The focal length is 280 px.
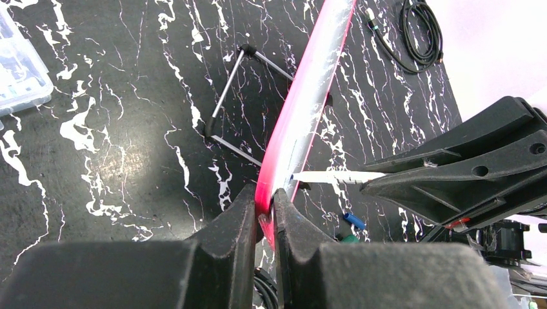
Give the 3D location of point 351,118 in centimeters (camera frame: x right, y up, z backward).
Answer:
(15.1, 7.0, -50.3)

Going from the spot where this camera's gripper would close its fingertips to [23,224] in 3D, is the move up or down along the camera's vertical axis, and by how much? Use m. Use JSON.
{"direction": "down", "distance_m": 0.042}

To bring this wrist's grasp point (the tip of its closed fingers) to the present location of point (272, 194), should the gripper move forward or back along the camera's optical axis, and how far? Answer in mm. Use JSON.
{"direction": "back", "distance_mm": 27}

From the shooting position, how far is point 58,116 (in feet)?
0.883

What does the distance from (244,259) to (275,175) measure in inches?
1.61

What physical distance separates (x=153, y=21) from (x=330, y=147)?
31.2 cm

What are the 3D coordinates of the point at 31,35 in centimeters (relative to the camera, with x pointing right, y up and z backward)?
(-23.0, 11.8, -26.7)

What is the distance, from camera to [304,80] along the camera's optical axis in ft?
0.393

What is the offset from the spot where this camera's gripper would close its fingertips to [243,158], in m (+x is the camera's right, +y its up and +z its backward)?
(-0.031, 0.016, -0.224)

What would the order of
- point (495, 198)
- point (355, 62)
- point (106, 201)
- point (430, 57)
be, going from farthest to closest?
point (430, 57) → point (355, 62) → point (106, 201) → point (495, 198)

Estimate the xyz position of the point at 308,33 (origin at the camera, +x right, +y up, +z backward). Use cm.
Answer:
(6.8, 21.4, -47.7)

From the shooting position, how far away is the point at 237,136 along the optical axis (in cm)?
37.3

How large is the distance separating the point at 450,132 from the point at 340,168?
257 mm

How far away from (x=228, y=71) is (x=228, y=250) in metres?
0.349

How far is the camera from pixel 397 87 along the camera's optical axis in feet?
1.969

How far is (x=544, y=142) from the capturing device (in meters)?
0.174

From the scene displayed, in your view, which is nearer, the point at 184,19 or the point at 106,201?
the point at 106,201

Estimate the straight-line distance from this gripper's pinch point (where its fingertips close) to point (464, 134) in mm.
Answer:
165

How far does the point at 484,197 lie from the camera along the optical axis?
205 millimetres

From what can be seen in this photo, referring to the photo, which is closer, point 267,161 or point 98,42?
point 267,161

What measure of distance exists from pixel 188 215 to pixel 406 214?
43.6cm

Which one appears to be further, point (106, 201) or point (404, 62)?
point (404, 62)

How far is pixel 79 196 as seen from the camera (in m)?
0.269

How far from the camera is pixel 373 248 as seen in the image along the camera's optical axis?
0.033m

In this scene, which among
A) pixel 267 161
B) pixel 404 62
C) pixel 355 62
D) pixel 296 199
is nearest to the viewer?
pixel 267 161

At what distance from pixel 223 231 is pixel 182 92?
291 millimetres

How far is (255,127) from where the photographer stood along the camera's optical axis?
0.391m
